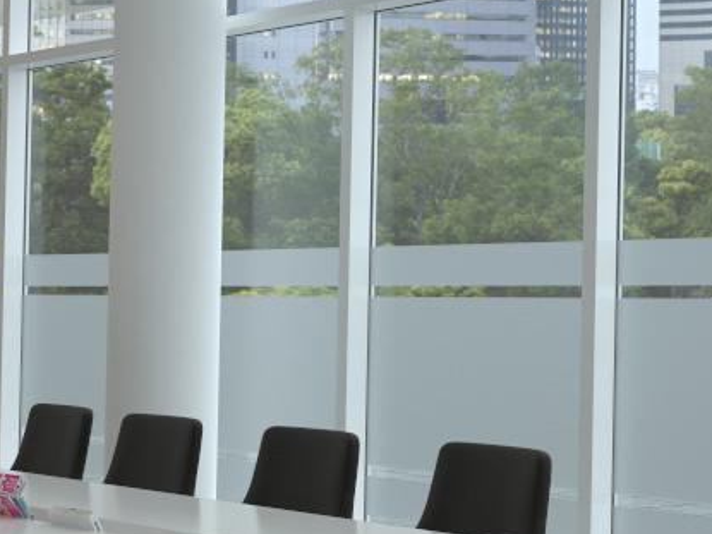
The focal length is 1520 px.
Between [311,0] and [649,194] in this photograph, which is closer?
[649,194]

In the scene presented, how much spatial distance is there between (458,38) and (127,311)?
2366 millimetres

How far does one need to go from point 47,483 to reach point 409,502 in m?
3.06

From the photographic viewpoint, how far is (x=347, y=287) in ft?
27.8

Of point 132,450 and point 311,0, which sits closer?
point 132,450

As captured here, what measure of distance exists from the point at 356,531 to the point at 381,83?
4.34 metres

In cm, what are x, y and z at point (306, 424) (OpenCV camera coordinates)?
(-29, 92, 885)

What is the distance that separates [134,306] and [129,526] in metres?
3.96

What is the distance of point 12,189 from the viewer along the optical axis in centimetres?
1057

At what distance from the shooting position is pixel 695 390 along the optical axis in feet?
23.6

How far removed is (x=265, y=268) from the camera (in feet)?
29.9

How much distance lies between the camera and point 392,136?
8514 millimetres

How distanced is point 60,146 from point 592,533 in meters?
4.87

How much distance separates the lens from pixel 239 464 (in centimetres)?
919

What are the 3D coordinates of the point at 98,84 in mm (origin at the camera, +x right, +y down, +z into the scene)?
(-1736, -1229, 10186)

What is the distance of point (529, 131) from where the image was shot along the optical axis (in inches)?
311

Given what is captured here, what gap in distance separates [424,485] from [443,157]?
1765mm

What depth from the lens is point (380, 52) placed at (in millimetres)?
8604

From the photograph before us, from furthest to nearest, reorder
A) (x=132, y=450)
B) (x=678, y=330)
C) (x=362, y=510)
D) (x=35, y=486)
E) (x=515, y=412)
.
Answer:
1. (x=362, y=510)
2. (x=515, y=412)
3. (x=678, y=330)
4. (x=132, y=450)
5. (x=35, y=486)

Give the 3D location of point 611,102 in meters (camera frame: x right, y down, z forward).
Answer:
(1.22, -0.79, 7.50)

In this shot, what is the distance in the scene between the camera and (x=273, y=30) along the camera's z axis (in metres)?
9.15

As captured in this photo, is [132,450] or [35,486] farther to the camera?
[132,450]

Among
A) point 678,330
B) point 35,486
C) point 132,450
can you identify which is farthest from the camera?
point 678,330
